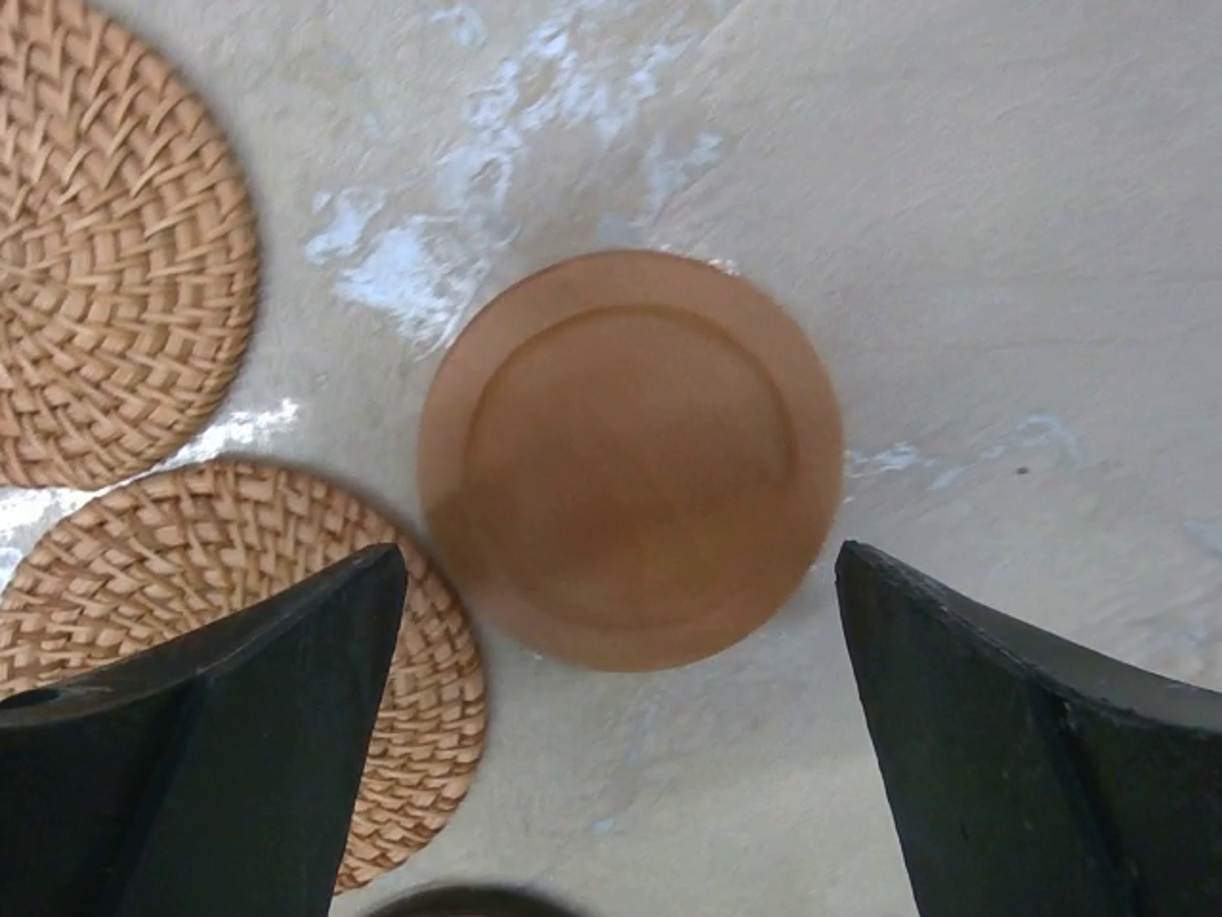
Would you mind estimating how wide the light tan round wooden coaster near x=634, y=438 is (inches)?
My estimate is 3.5 in.
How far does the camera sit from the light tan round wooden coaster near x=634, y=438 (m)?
That's 0.159 m.
